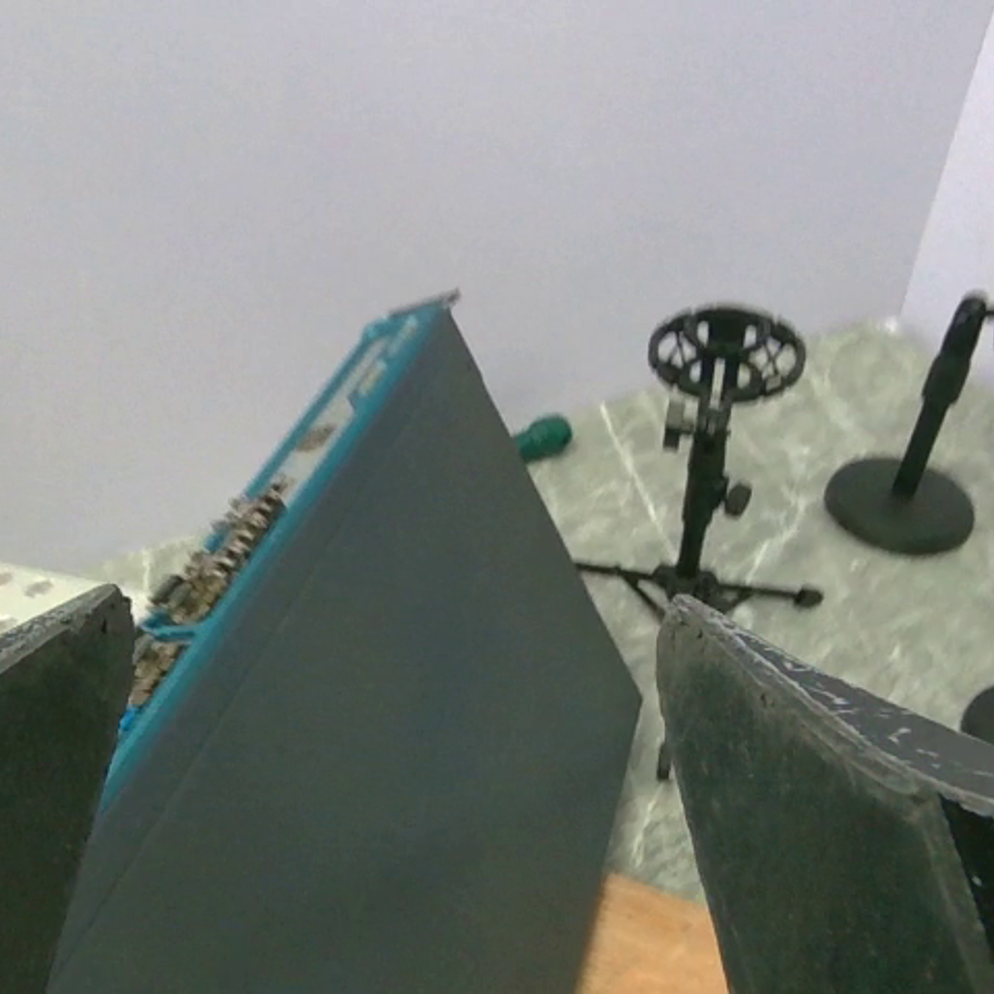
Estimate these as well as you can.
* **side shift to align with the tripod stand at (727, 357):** Right 184 millimeters.
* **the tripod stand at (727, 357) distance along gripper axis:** 333 millimeters.
